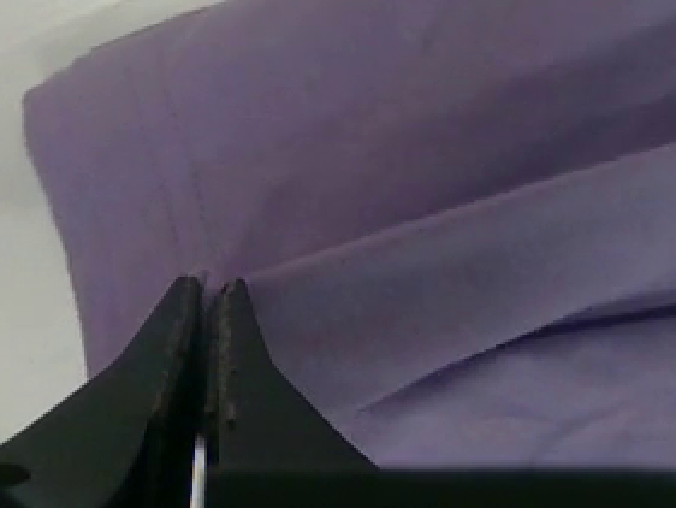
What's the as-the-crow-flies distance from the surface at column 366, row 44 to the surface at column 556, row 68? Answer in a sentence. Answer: The estimated distance from the surface at column 556, row 68 to the surface at column 366, row 44 is 3.8 cm.
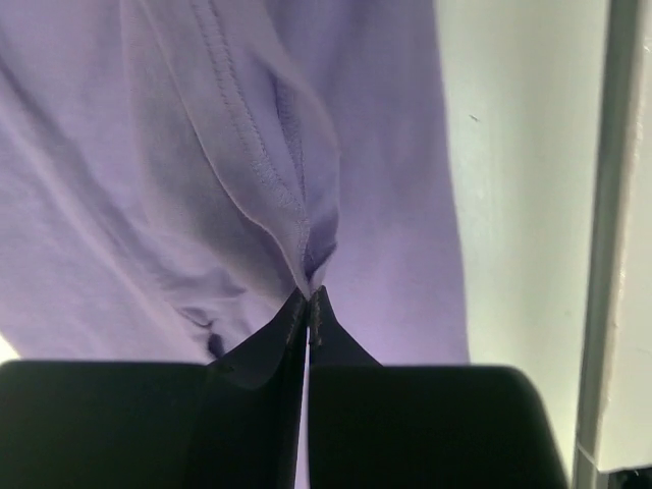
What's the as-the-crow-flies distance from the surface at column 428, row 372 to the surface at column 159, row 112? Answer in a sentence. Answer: The estimated distance from the surface at column 159, row 112 to the surface at column 428, row 372 is 15.2 cm.
